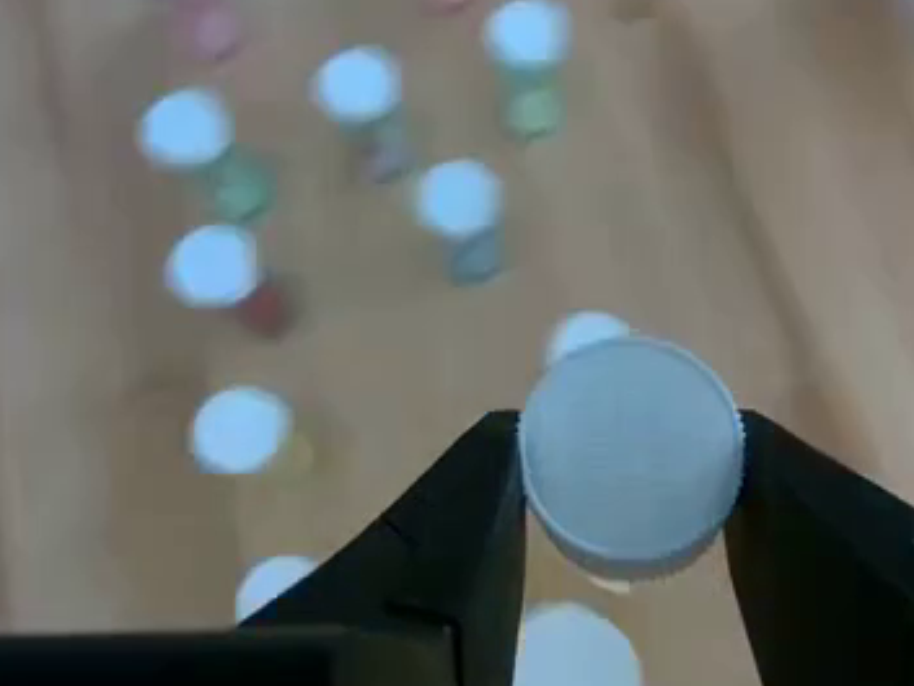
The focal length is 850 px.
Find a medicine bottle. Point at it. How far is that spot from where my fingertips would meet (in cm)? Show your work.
Where the fingertips would meet: at (642, 455), depth ≈ 10.9 cm
Medicine bottle: at (630, 454), depth ≈ 9.6 cm
Ahead = object depth − fingertip depth = 9.6 − 10.9 = -1.3 cm
Right of the fingertips ≈ -0.3 cm
Down from the fingertips ≈ -0.2 cm
Distance = √(ahead² + right² + down²) = √((-1.3)² + (-0.3)² + (-0.2)²) = 1.3 cm
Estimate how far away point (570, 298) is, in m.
0.334
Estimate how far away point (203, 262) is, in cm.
27.2
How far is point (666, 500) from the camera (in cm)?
9.4
